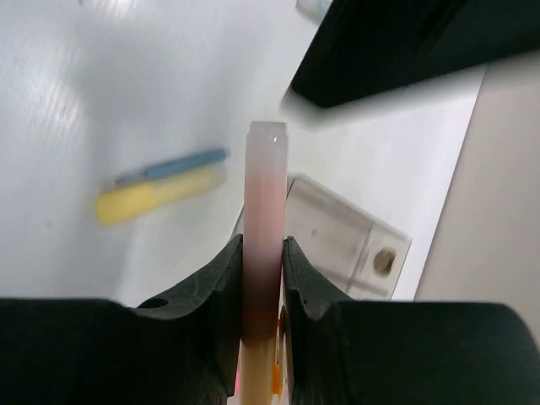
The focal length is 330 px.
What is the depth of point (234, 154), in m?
0.328
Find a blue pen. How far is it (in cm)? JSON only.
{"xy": [173, 165], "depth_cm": 28.5}
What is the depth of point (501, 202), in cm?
54.8
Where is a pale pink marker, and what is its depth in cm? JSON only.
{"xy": [264, 219], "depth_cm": 11.2}
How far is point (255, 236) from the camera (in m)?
0.113
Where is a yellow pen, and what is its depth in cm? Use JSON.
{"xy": [157, 196], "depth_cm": 27.5}
